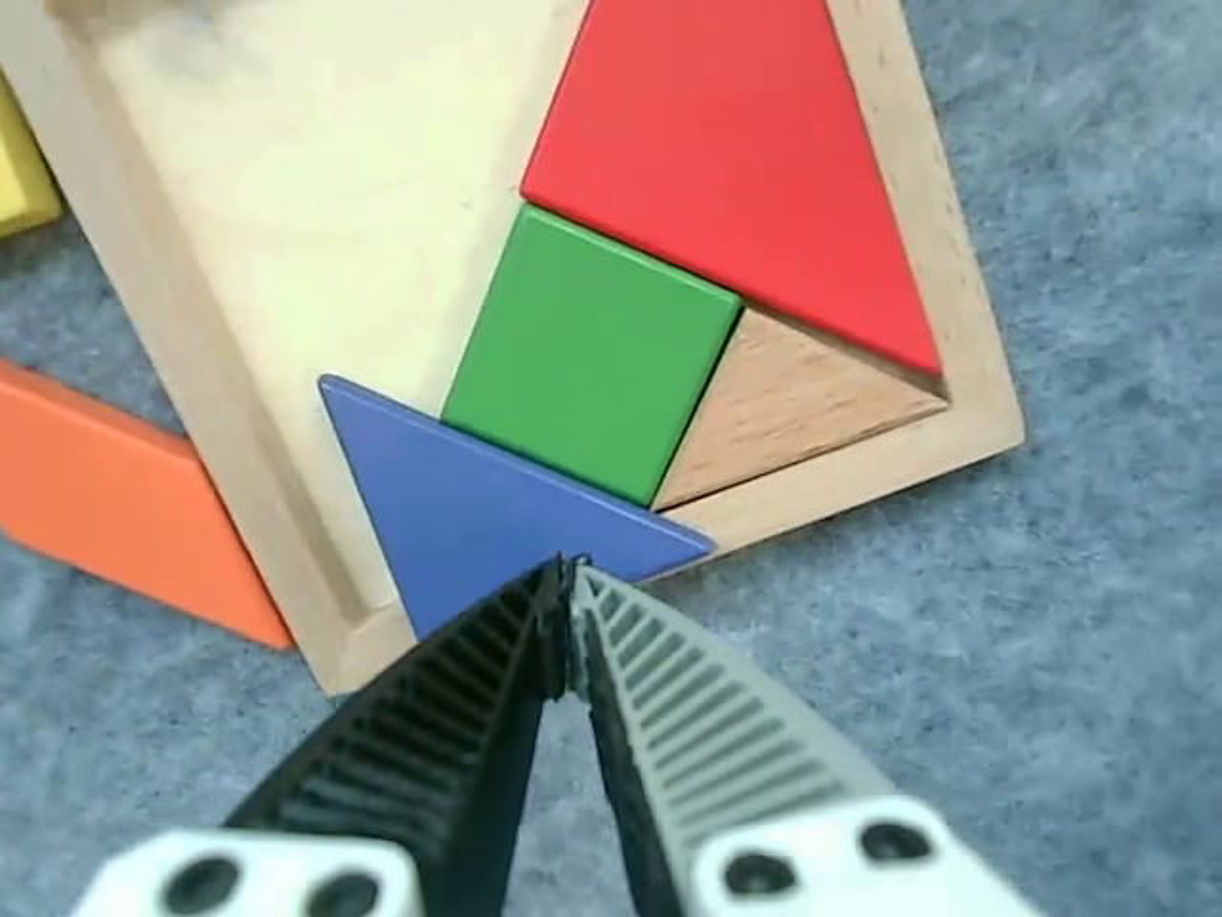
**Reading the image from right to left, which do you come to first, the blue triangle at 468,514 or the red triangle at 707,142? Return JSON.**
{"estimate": "the red triangle"}

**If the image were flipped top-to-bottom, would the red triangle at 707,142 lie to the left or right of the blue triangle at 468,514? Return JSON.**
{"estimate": "right"}

